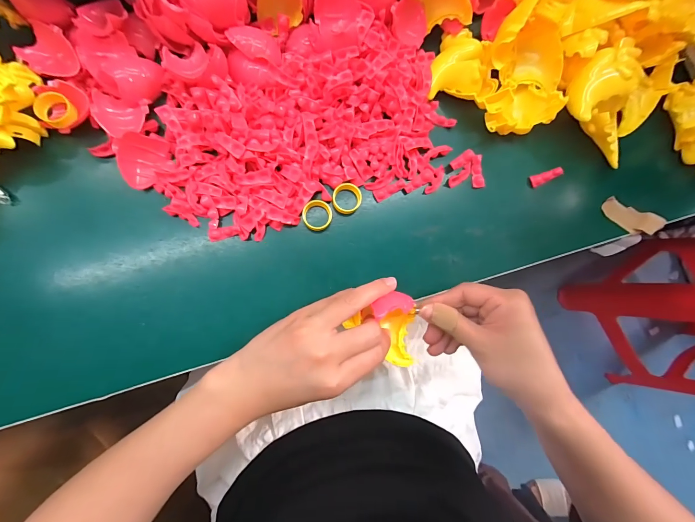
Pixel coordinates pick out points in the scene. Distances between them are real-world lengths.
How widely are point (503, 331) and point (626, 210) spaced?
19.8 centimetres

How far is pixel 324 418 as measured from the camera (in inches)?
12.22

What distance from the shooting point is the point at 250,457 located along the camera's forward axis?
1.016ft

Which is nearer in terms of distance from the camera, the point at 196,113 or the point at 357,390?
the point at 196,113

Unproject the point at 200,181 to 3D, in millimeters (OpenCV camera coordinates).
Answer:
(-125, -67, 259)

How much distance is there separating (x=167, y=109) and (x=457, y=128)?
0.263 metres

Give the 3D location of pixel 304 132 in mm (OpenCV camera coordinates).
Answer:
(-37, -110, 261)

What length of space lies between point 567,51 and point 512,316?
0.248 meters

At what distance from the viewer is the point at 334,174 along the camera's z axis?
0.270m

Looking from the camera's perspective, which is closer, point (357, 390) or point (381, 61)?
point (381, 61)

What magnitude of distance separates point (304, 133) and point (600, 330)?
118.9cm

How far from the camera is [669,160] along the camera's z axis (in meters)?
0.317

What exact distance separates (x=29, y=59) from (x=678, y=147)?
1.975ft

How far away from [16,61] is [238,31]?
187 millimetres

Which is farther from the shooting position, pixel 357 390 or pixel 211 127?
pixel 357 390

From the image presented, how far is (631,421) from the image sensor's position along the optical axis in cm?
114.3

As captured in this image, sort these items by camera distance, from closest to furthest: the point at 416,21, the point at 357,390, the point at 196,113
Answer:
the point at 196,113
the point at 416,21
the point at 357,390

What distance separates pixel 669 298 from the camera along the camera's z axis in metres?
0.806

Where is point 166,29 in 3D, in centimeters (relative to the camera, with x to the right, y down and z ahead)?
(-14.8, -19.0, 25.0)

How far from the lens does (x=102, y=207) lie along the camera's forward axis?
0.325 metres

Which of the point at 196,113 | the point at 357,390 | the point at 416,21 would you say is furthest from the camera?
the point at 357,390

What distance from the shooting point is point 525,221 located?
29.7cm

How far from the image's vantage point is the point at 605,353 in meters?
1.025
